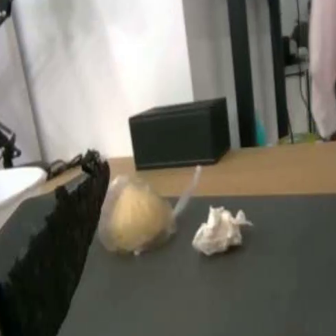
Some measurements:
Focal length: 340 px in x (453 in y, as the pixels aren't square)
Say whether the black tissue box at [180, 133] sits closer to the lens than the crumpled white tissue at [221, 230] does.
nope

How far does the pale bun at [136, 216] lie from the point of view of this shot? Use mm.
437

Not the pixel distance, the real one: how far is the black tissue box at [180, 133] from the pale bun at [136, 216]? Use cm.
31.0

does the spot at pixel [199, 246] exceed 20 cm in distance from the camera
yep

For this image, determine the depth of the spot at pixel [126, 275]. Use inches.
16.3

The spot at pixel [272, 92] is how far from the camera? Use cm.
136.5

